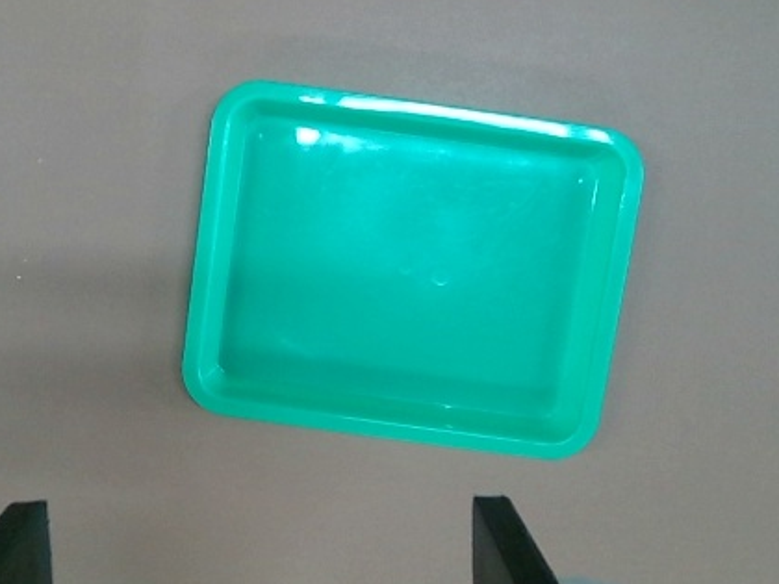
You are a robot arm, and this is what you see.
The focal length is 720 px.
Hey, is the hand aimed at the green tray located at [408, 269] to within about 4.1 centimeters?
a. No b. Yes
a. No
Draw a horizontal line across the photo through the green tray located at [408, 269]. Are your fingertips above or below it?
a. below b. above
a. below
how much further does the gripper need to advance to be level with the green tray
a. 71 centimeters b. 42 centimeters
b. 42 centimeters
